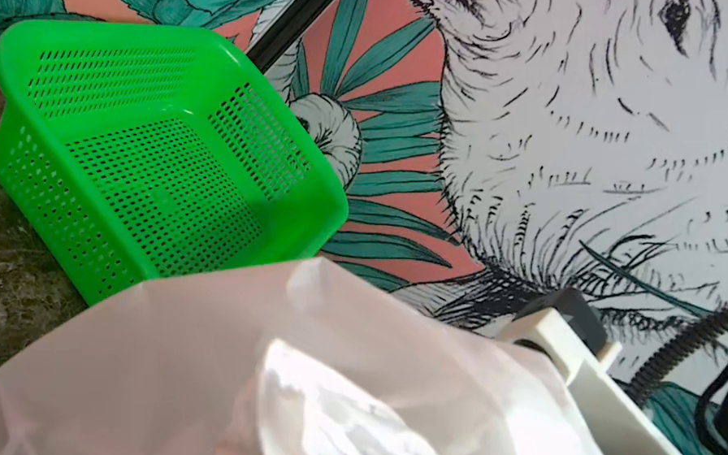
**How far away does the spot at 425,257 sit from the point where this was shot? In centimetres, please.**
Roughly 75.0cm from the viewpoint.

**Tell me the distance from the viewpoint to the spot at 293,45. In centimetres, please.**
Somewhere near 80.0cm.

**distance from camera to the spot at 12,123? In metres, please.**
Looks like 0.346m.

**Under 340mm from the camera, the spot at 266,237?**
No.

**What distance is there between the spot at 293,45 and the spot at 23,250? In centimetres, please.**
They're about 52.8cm apart.

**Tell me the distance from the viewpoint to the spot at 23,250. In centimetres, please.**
Somewhere near 37.4cm.

